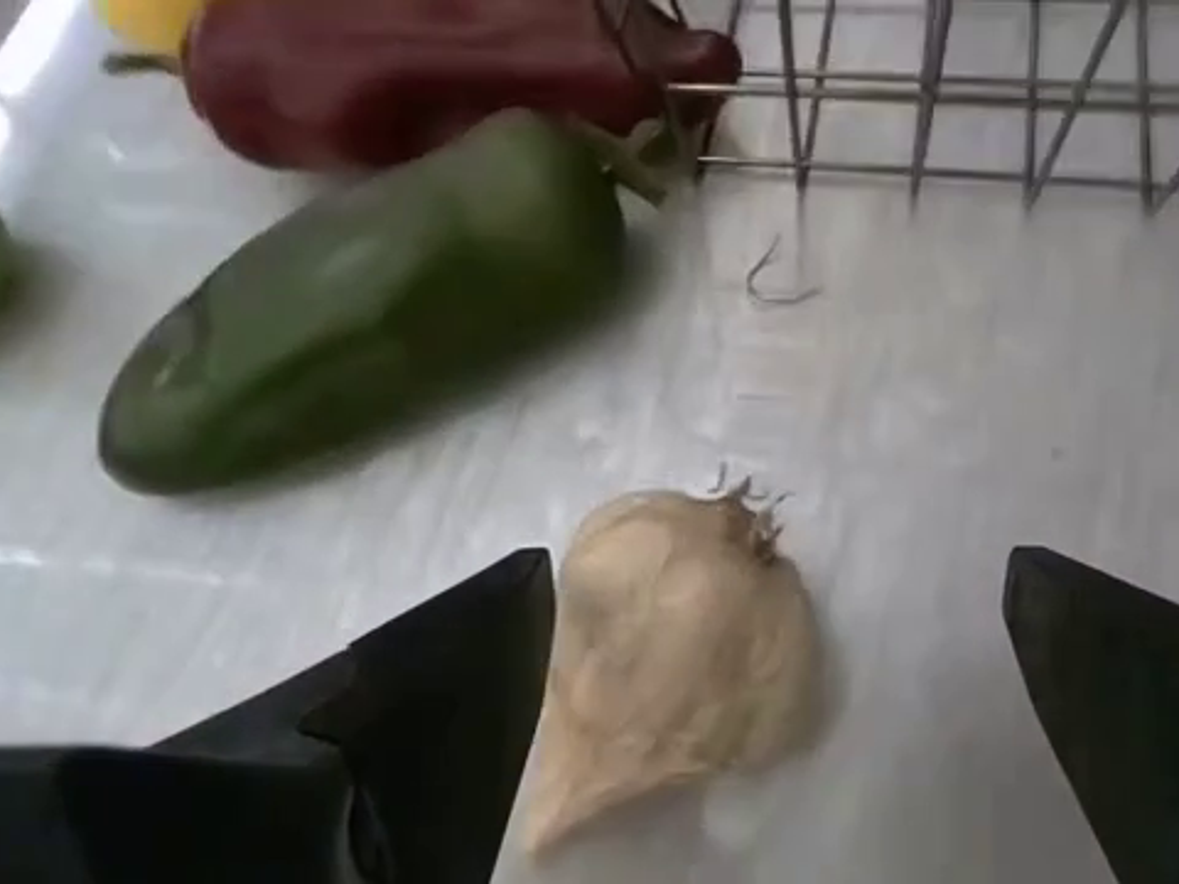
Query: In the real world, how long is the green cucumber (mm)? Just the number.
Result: 118
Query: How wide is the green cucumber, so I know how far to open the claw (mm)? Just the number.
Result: 47
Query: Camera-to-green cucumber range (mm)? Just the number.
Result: 151
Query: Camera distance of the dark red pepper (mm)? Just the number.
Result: 175
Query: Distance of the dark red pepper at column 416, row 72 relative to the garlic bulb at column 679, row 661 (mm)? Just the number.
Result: 143
